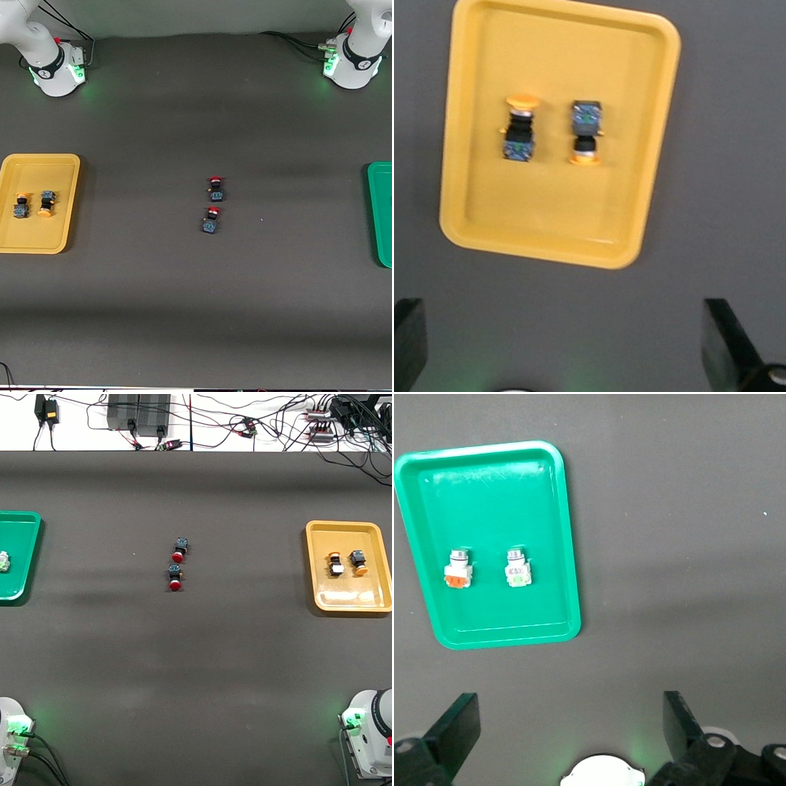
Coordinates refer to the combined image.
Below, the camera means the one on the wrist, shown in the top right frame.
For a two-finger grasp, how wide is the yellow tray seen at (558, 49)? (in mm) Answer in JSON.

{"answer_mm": 271}

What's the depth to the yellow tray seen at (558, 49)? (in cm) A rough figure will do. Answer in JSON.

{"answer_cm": 59}

